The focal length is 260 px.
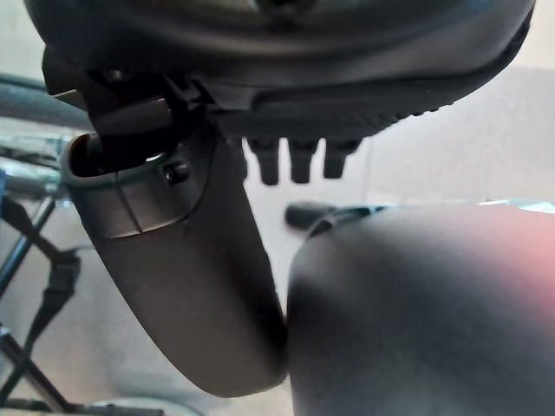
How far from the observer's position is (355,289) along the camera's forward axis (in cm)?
7.4

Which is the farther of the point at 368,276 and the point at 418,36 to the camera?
the point at 368,276

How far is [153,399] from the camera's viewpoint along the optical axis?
0.589 m

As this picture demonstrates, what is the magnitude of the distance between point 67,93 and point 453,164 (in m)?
0.683

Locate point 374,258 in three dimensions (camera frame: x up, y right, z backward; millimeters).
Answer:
(-12, 29, -78)

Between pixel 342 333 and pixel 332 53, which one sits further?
pixel 342 333

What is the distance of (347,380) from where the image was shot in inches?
2.48

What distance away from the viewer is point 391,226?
8.4cm

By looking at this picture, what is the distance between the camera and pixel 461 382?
0.177ft

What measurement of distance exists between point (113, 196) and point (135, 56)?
2.7 cm

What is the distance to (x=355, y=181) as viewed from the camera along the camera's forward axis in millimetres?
575

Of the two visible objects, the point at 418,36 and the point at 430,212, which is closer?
the point at 418,36

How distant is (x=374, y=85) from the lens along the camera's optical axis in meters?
0.055

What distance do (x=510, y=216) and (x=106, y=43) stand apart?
4.06 inches

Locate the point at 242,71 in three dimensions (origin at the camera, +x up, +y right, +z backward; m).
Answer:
(0.027, -0.006, -0.049)

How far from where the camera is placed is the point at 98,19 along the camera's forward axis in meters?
0.040

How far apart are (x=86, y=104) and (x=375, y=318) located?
0.082 meters

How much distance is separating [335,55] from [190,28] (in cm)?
2.5

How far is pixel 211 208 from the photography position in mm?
62

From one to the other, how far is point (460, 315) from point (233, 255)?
0.180ft

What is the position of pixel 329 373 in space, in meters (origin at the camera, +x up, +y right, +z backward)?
(-0.040, 0.014, -0.068)
